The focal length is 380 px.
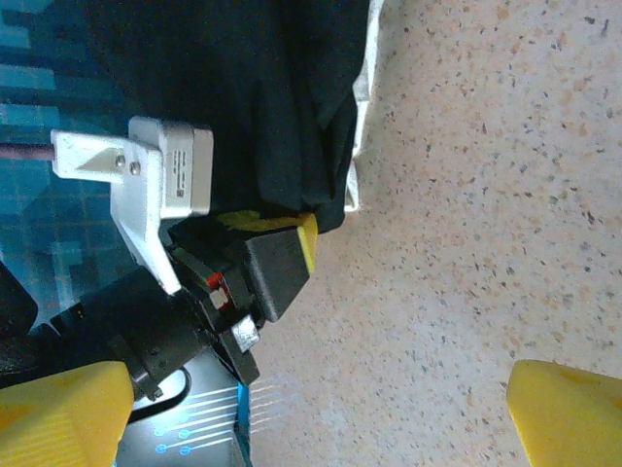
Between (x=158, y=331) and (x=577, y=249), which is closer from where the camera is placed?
(x=577, y=249)

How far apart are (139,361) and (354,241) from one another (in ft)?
0.49

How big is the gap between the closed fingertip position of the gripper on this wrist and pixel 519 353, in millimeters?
102

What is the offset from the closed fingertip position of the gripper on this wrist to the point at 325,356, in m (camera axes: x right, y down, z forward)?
(0.009, 0.065, 0.225)

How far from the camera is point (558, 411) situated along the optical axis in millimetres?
75

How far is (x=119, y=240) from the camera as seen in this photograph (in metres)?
0.54

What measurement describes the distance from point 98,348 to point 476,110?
0.644 feet

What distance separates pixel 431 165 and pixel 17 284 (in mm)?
191

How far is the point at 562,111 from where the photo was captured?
13.0 centimetres

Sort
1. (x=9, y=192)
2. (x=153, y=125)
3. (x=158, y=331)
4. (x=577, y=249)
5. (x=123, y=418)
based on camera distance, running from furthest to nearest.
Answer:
(x=9, y=192)
(x=158, y=331)
(x=153, y=125)
(x=577, y=249)
(x=123, y=418)

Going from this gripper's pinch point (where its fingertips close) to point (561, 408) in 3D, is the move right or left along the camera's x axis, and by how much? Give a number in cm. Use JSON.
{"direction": "right", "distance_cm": 4.8}

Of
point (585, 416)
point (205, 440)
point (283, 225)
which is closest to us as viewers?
point (585, 416)

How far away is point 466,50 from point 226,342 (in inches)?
6.67

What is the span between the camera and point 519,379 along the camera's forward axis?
0.09 m

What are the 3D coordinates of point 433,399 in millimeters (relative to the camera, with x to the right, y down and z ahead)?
(64, 86, 201)

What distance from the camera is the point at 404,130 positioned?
20.6cm

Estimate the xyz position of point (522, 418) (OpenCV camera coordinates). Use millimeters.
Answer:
(49, 42, 88)

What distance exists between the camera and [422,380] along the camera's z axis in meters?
0.21

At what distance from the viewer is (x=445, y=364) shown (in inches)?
7.53

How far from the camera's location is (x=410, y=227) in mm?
207

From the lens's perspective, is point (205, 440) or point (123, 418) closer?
point (123, 418)

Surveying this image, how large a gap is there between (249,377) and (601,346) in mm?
148

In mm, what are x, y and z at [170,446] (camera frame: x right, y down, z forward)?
(-248, 365, 660)

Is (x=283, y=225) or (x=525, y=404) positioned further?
(x=283, y=225)

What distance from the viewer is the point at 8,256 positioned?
1.591 feet

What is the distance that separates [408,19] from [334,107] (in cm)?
5.9

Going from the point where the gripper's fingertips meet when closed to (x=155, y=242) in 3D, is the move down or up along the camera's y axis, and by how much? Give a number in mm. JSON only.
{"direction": "up", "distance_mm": 32}
